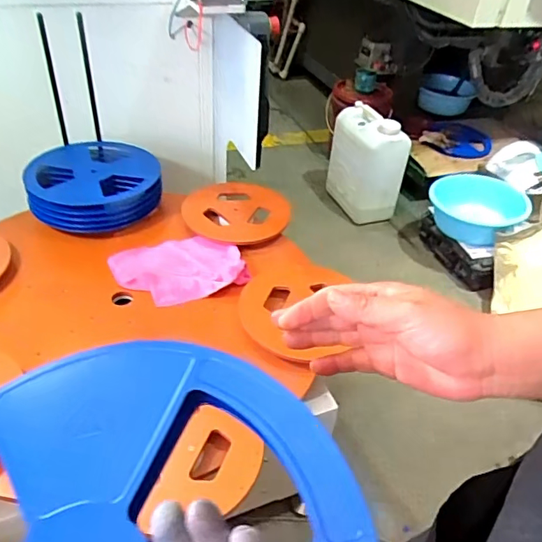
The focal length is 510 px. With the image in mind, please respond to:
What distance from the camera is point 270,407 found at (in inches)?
12.50

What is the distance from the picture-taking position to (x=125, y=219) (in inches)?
47.64

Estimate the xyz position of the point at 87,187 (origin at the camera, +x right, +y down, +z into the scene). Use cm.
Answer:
(-43.3, -19.6, 119.8)

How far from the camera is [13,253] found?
44.57 inches

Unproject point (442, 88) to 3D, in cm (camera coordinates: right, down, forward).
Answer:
(82.5, -87.8, 245.1)

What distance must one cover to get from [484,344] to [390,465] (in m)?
1.048

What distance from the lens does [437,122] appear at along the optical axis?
7.624 feet

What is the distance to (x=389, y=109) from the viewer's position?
7.097 feet

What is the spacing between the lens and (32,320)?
0.992m

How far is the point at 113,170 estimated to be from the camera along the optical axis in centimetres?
123.9

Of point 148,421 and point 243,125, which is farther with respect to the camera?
point 243,125

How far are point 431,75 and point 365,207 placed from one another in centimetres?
86.6

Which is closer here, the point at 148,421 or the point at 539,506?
the point at 539,506

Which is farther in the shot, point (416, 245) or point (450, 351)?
point (416, 245)

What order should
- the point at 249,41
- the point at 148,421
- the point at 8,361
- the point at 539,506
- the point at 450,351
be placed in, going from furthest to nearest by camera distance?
1. the point at 249,41
2. the point at 8,361
3. the point at 148,421
4. the point at 450,351
5. the point at 539,506

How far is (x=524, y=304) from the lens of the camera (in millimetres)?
1661

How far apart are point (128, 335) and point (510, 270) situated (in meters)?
1.269

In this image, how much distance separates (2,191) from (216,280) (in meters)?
0.844

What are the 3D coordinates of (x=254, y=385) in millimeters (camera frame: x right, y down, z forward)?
(-11, 74, 331)

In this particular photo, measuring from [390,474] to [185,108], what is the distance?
1.129 m

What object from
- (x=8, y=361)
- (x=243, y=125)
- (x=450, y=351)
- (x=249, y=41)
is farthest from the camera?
(x=243, y=125)

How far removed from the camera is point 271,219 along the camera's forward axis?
124.8 centimetres

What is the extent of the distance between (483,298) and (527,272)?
0.209 meters
